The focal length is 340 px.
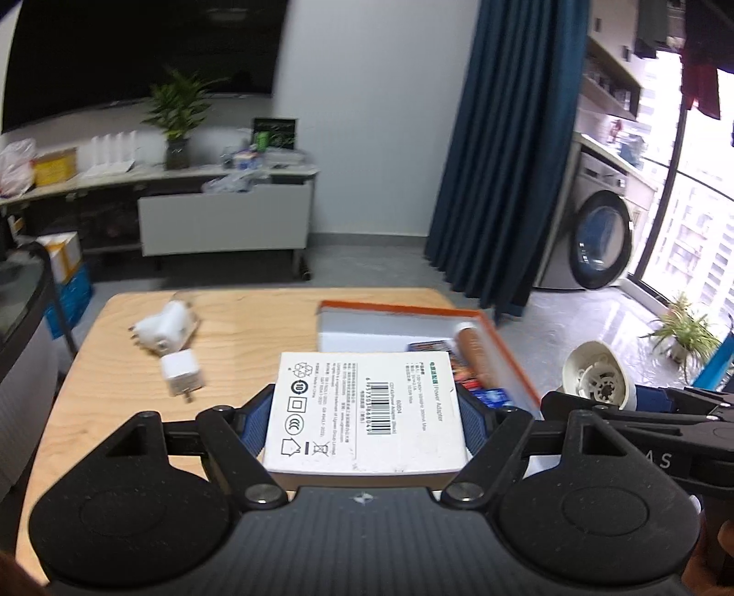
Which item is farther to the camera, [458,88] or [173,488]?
[458,88]

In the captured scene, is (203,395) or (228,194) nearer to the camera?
(203,395)

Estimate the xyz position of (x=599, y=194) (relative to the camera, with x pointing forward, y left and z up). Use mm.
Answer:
(1293, -1127, 574)

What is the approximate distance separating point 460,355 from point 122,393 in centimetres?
42.1

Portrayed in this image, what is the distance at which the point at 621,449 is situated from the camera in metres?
0.07

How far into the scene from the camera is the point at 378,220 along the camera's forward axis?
179.4 centimetres

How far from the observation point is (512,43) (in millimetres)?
1003

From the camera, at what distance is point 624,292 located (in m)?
2.19

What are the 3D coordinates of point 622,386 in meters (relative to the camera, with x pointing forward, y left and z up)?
(0.149, -0.144, -0.041)

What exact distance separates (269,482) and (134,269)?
61.79 inches

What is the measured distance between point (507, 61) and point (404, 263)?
1.13 metres

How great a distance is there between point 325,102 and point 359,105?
6.37 inches

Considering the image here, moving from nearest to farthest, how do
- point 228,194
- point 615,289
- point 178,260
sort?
1. point 228,194
2. point 178,260
3. point 615,289

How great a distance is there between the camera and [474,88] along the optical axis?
4.229 feet

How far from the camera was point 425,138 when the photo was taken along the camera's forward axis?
5.139 ft

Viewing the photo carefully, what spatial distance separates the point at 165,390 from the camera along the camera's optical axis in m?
0.32

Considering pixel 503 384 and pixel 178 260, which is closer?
pixel 503 384

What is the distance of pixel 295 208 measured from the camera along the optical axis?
1.13 metres

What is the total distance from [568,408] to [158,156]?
1.64 meters

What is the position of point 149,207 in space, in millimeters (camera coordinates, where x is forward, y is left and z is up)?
(920, 709, 346)

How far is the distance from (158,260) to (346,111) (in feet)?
3.57

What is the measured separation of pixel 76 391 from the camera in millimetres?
280

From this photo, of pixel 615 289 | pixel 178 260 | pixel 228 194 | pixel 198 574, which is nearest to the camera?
pixel 198 574
